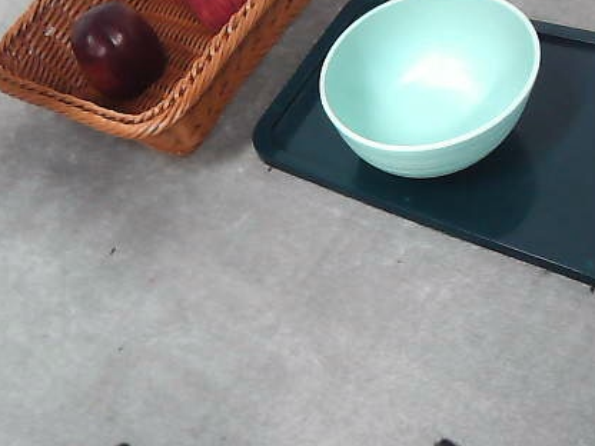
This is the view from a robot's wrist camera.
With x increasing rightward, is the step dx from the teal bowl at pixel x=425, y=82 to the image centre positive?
No.
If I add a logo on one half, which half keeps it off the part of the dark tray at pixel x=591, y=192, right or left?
Left.
